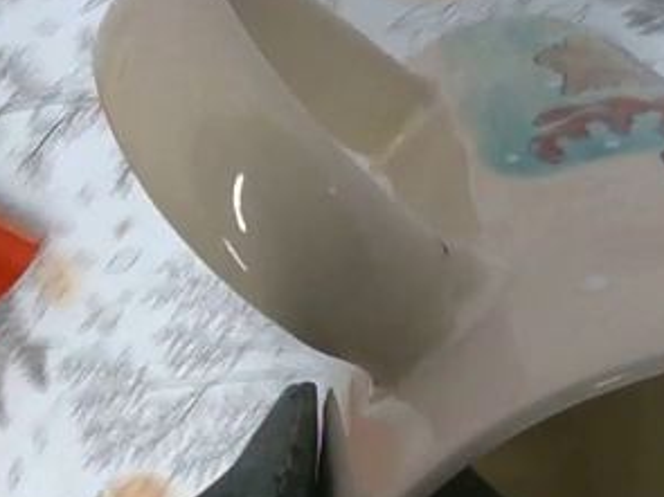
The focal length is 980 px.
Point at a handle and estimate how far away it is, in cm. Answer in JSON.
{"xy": [248, 84], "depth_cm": 9.8}
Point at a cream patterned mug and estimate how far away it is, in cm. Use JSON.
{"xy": [640, 336], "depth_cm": 9.1}
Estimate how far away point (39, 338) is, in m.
0.321
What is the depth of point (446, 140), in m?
0.147
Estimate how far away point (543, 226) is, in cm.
11.4
